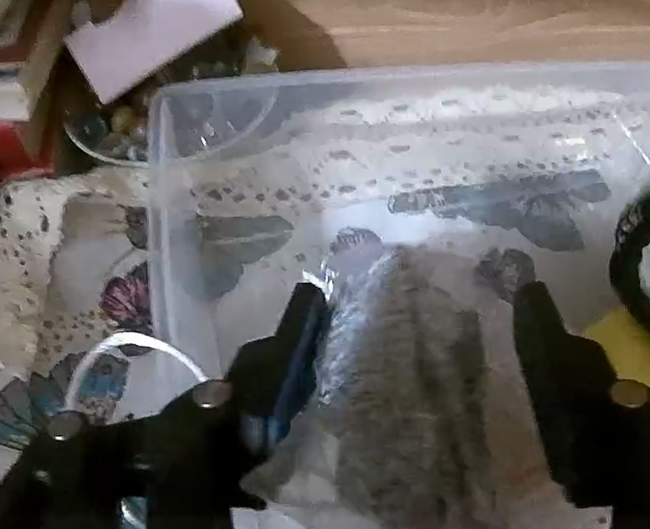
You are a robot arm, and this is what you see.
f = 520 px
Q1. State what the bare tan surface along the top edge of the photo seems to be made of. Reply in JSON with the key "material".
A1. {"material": "wood"}

Q2. Distance of the spot at (5, 363) relative to the point at (197, 185) (mm)?
A2. My estimate is 108 mm.

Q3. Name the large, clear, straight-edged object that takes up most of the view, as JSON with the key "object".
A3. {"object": "plastic container"}

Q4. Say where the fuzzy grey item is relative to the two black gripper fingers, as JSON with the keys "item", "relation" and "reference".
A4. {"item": "fuzzy grey item", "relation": "between", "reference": "two black gripper fingers"}

